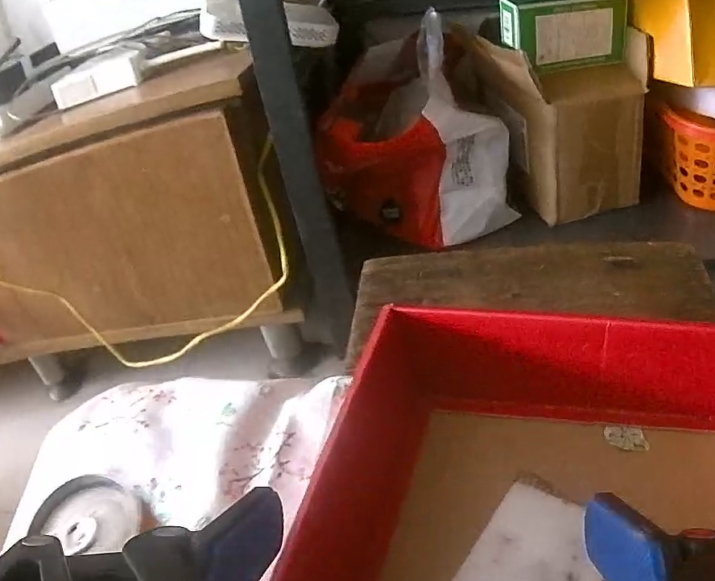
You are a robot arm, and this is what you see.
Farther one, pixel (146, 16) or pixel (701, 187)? Pixel (146, 16).
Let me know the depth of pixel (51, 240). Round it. Approx. 0.61 metres.
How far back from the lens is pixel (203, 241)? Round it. Approx. 0.60 metres.
